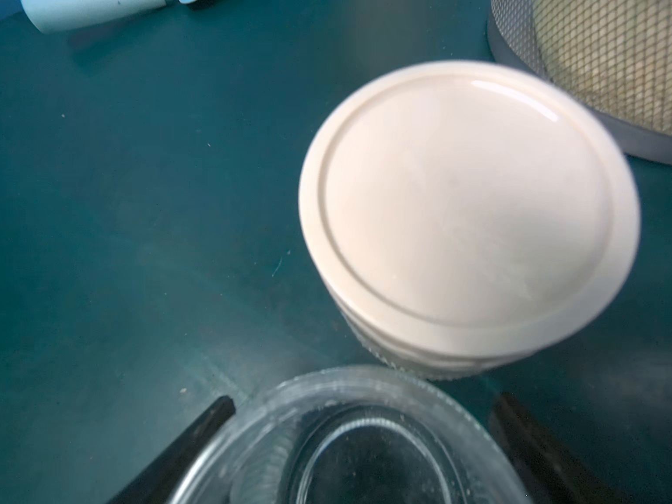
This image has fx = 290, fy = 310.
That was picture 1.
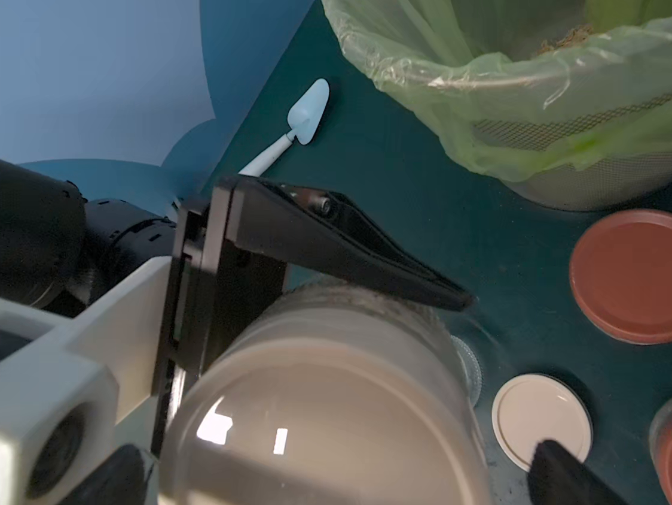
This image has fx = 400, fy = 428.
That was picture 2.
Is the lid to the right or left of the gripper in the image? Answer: right
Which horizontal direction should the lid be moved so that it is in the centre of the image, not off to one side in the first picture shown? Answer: left
